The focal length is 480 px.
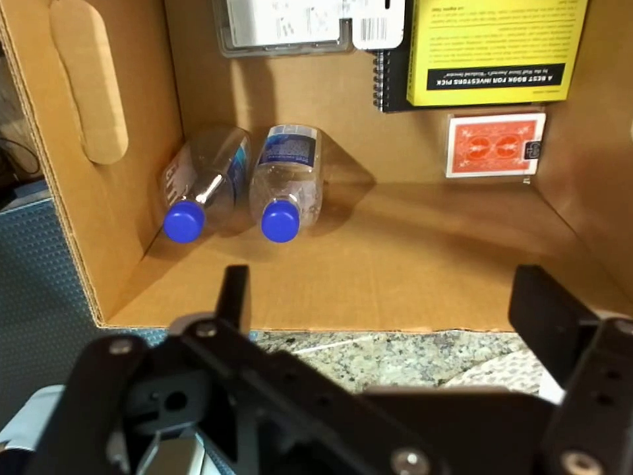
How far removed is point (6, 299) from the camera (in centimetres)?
175.6

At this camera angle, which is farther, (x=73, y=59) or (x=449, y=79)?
(x=449, y=79)

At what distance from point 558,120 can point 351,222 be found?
22.1 centimetres

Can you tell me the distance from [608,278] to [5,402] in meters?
2.408

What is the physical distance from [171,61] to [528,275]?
451 mm

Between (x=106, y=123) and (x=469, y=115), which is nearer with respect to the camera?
(x=106, y=123)

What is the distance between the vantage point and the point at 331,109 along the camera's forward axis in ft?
1.694

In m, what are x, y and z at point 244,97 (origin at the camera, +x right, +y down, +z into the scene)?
(-0.078, -0.149, 0.514)

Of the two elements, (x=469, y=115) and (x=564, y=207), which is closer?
(x=564, y=207)

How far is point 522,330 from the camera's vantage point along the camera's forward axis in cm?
15.9

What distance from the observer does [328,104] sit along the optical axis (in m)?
0.514

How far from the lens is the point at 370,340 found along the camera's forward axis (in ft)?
1.735

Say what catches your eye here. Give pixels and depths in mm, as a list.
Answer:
- box (429,277): 388 mm

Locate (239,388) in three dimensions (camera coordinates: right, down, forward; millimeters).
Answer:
(-15, 29, 93)

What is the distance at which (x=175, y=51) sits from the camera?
493 mm

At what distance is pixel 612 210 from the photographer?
38.0 cm

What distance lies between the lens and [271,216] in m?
0.382

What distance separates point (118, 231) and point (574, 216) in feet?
1.273
